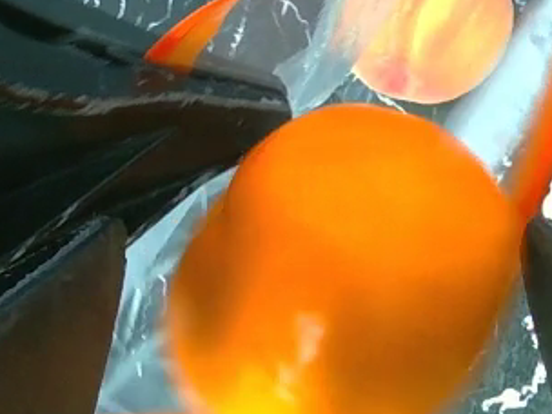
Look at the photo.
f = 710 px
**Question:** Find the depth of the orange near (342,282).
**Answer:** 12.9 cm.

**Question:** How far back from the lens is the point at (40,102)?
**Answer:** 12.5 cm.

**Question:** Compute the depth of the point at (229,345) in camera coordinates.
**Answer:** 14.0 cm.

